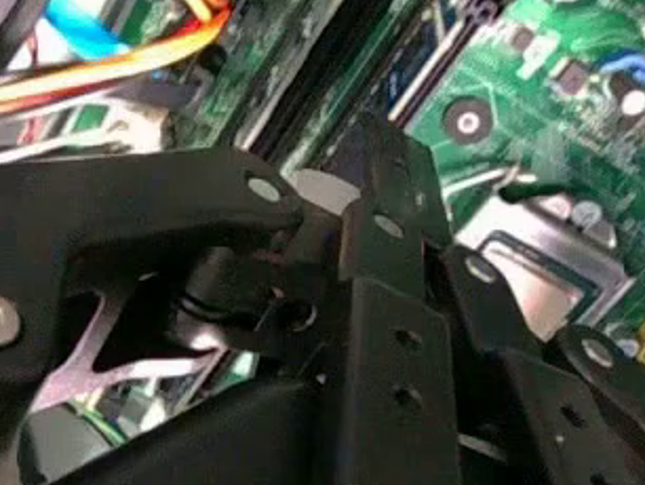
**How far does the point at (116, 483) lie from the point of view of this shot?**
Estimated at 0.069m.

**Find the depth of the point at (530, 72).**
Depth: 0.191m.

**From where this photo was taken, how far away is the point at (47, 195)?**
0.095m, roughly.

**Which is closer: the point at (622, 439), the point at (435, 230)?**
Going with the point at (622, 439).

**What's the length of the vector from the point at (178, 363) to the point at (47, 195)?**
About 0.030m.

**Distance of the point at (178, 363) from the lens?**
0.112m.

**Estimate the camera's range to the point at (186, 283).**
Somewhere near 0.111m.

